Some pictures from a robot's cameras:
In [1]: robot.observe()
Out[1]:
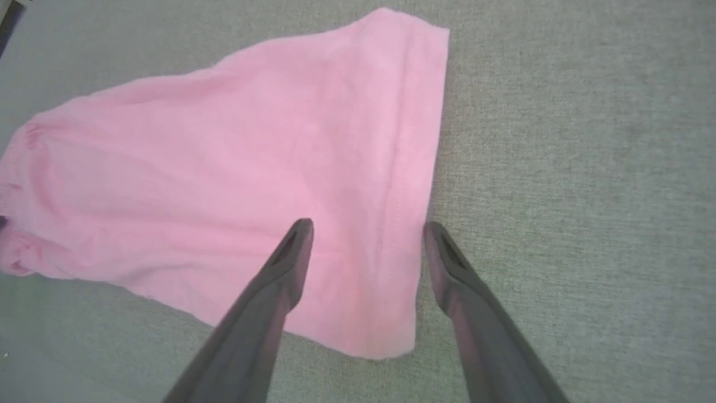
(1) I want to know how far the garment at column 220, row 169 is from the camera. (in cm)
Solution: 16.5
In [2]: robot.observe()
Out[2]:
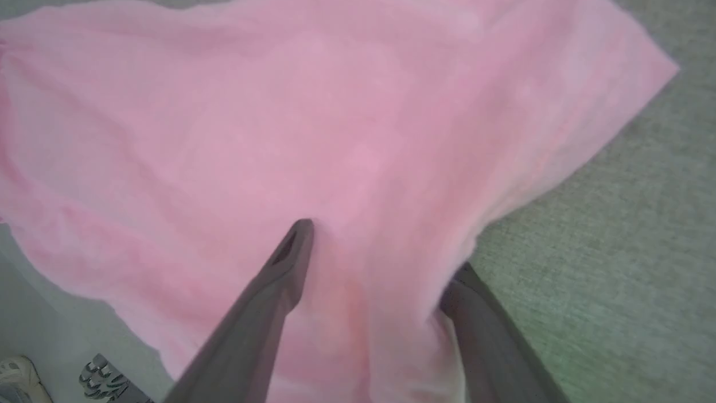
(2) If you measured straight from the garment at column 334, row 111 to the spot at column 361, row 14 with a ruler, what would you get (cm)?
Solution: 3.2
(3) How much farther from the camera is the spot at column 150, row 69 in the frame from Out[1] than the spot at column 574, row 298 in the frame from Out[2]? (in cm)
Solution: 13.7
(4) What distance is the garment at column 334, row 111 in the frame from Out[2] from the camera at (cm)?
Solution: 9.9
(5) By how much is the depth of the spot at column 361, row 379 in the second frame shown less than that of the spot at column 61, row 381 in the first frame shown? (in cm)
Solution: 10.9
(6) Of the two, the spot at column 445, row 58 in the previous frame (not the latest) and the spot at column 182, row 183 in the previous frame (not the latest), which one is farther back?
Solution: spot at column 182, row 183 in the previous frame (not the latest)
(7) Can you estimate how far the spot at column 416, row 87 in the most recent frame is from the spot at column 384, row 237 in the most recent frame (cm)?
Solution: 5.0
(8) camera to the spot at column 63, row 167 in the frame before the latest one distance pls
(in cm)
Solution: 20.0
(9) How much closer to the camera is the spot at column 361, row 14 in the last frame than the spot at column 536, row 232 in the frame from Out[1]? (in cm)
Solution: 2.9
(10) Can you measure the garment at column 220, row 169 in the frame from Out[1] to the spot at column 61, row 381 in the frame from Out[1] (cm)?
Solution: 23.0
